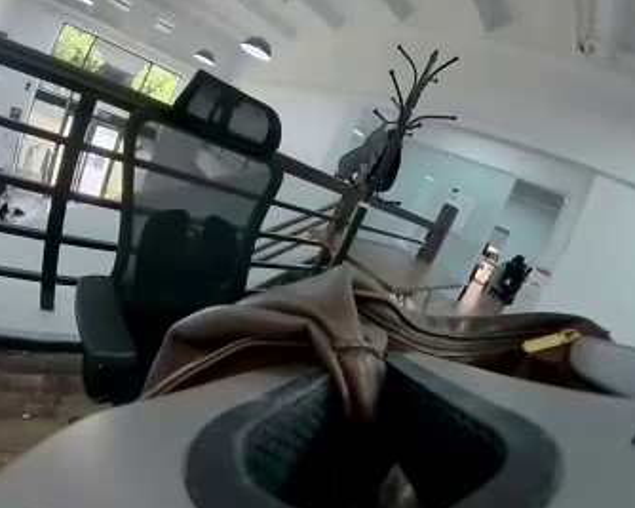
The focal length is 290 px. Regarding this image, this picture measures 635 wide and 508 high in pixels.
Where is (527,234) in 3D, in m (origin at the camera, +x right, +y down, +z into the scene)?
(3.441, -0.220, 3.974)

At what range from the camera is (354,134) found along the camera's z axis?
4.219 m

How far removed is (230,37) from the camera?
4.709 m

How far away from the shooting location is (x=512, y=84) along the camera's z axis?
7.770 feet

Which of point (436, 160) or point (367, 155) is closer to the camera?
point (367, 155)

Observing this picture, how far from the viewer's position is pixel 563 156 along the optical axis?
2.044 meters

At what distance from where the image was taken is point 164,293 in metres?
0.795

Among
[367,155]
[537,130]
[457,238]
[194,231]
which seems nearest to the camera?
[194,231]

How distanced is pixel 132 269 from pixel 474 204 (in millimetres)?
4435

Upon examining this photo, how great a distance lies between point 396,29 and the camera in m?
3.376

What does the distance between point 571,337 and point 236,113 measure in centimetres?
92.1

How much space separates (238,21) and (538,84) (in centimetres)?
509.1

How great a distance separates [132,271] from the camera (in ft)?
2.329

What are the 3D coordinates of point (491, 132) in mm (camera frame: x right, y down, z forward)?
(1881, -1295, 2568)

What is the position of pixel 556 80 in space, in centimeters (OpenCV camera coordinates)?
(248.4, -176.4, 202.9)

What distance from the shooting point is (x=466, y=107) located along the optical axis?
9.055ft

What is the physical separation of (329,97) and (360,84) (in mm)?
622

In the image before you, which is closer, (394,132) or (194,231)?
(194,231)

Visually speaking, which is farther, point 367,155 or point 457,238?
point 457,238

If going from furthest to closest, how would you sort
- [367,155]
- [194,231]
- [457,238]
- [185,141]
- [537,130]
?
[457,238] → [537,130] → [367,155] → [194,231] → [185,141]

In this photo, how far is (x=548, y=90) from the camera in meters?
2.097

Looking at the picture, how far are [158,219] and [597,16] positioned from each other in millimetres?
3351

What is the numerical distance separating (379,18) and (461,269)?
13.576 ft
